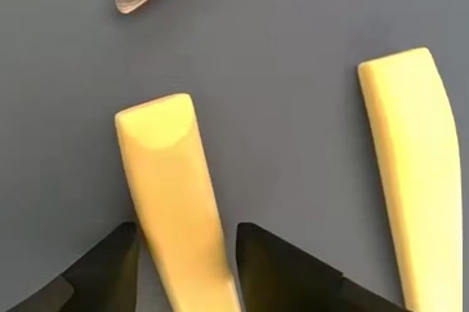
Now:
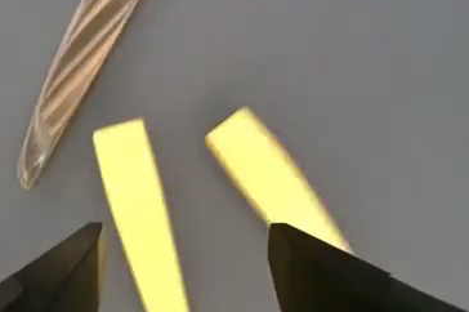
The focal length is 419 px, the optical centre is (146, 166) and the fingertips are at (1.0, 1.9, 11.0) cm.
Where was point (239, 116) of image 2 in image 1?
[414, 53]
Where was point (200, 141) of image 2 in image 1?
[353, 66]
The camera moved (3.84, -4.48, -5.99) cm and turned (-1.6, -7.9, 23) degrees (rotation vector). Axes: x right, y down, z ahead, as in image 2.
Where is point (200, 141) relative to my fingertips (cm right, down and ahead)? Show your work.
Same point in image 1: (353, 66)
Lens distortion: small
With the camera's turn undone = (353, 66) rotated by (1.6, 7.9, -23) degrees = (367, -46)
Disparity in y = -46 − 141 = -187 px
Pixels from centre = -46 − 166 = -212 px
Depth = (focal length × move down − pixels from centre × move ahead) / disparity = (419 × (-4.48) − (-212) × (-5.99)) / (-187) = (-1877.12 − 1269.88) / (-187) = -3147 / (-187) = 16.8 cm
Right of the camera = (x − centre x) × depth / focal length = (200 − 146) × 16.8 / 419 = 2.2 cm
Down from the camera = (y − centre y) × depth / focal length = (141 − 166) × 16.8 / 419 = -1.0 cm
From the fingertips = (right, down, depth) − fingertips = (2.2, -1.0, 16.8) − (1.0, 1.9, 11.0) = (1.2, -2.9, 5.8) cm
Between the fingers? no
